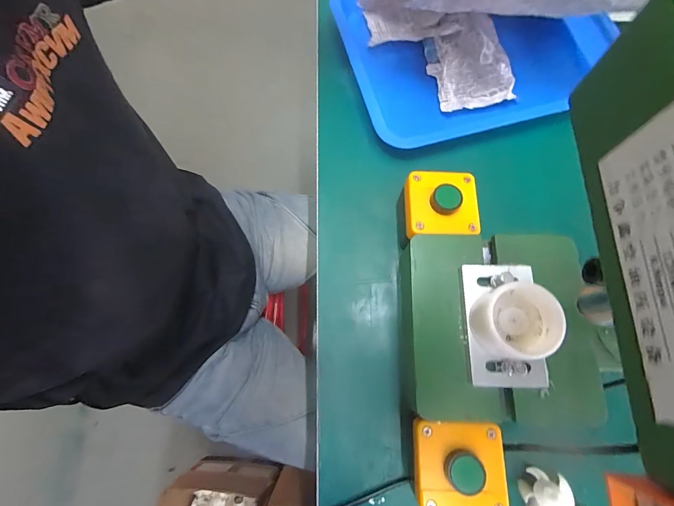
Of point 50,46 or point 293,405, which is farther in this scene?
point 293,405

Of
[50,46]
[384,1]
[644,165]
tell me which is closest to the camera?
[644,165]

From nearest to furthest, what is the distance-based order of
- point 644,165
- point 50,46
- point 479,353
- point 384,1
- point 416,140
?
point 644,165, point 50,46, point 479,353, point 416,140, point 384,1

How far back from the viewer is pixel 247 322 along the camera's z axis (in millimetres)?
500

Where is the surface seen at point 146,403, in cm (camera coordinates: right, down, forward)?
(-26.4, 20.8, 45.7)

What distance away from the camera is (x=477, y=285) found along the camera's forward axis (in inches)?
11.32

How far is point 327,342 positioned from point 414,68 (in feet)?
1.198

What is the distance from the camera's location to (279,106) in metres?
0.980

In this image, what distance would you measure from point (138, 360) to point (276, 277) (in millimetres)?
242

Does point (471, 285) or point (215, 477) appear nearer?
point (471, 285)

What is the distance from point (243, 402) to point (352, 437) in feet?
0.669

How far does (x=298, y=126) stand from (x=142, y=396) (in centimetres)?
80.0

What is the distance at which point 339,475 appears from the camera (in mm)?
313

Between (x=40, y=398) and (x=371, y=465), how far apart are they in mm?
354

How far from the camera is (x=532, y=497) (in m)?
0.280

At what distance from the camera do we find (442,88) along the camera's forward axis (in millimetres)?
422

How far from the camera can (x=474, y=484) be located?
25.1 cm

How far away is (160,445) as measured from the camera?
86.8 centimetres

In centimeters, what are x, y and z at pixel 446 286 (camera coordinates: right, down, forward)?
(10.3, 3.1, 31.0)

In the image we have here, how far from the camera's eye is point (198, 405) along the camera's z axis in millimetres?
465

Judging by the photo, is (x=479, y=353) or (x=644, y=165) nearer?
(x=644, y=165)

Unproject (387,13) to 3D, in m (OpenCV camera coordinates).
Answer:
(0.067, -0.321, 0.444)

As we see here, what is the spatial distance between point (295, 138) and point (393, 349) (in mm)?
802
